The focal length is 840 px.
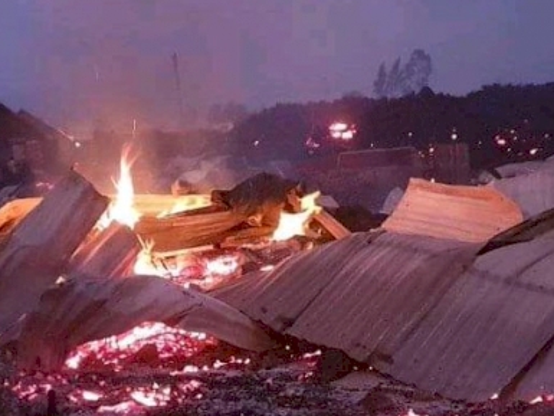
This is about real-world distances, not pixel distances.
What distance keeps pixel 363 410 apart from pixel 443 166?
16723 millimetres

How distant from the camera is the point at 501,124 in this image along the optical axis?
33.4 meters

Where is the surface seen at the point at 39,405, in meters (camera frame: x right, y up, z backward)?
(-1.81, -1.51, -6.54)

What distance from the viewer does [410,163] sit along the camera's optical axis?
2185 cm

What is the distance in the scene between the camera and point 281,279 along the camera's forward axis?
7.78 metres

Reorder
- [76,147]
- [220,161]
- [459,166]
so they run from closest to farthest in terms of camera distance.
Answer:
[459,166]
[220,161]
[76,147]

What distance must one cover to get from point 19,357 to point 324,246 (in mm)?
2862

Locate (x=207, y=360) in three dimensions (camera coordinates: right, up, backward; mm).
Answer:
(-613, -1364, -7561)

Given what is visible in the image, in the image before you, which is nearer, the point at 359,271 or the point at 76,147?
the point at 359,271

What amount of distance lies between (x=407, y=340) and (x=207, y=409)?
1575 mm

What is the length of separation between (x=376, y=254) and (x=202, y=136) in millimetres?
36206

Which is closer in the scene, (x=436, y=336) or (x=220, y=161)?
(x=436, y=336)

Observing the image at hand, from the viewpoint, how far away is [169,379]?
7.04 m

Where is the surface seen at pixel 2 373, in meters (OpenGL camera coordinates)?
(-2.30, -1.40, -7.23)

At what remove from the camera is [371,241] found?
7725mm

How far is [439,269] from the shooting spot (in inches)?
265

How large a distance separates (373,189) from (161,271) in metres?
12.0

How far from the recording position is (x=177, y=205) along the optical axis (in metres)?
11.8

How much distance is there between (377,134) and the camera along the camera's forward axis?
34.5 meters

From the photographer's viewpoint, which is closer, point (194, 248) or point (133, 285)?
point (133, 285)

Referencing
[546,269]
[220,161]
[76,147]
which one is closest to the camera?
[546,269]

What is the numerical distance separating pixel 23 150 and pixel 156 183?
34.8 feet

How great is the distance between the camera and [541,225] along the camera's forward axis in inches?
269
